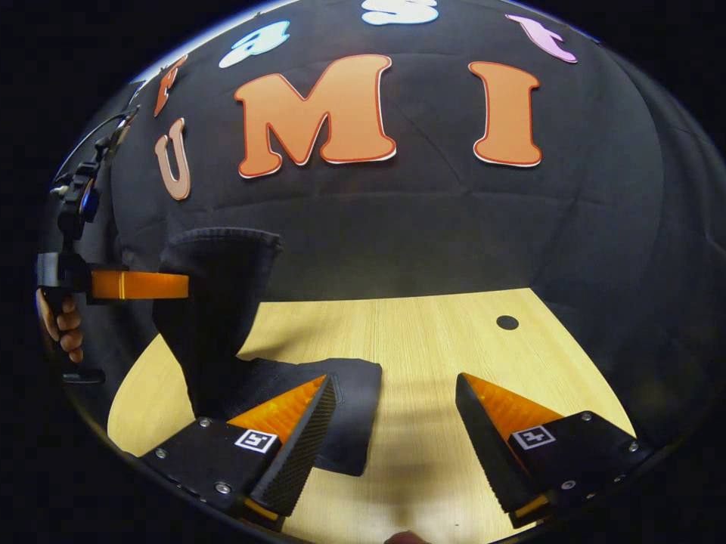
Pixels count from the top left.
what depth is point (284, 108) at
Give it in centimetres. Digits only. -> 39.4
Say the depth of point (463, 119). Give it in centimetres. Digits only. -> 37.3
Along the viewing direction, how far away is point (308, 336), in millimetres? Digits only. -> 551
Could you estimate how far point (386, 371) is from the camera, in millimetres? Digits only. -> 430
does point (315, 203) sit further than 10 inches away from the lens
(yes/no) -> yes
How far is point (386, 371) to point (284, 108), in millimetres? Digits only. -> 665
